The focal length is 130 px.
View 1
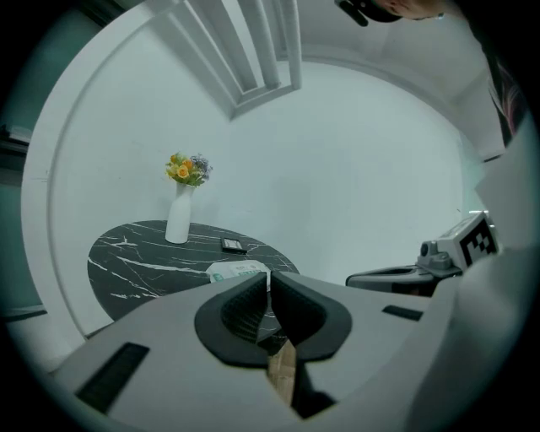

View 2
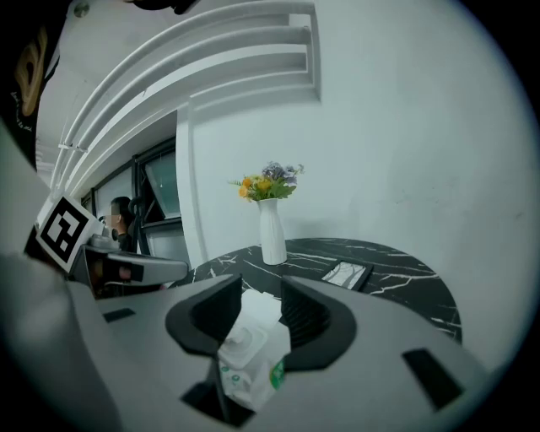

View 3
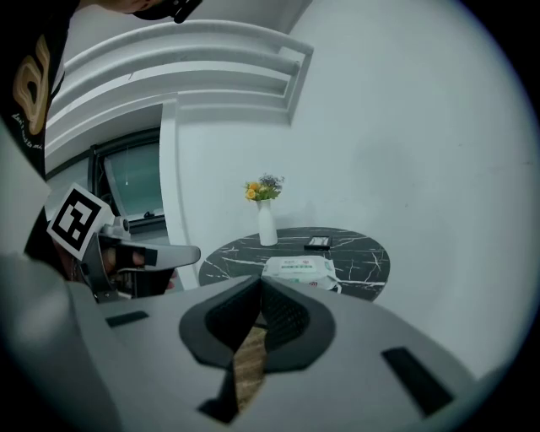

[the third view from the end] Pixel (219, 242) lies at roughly 60.2 cm from the camera.
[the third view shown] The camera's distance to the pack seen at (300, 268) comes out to 29.8 cm.
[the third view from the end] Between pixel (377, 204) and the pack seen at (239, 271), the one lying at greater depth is pixel (377, 204).
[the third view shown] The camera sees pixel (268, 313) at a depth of 9.3 cm.
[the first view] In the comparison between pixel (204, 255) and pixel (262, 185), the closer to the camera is pixel (204, 255).
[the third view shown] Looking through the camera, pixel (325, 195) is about 81.0 cm away.
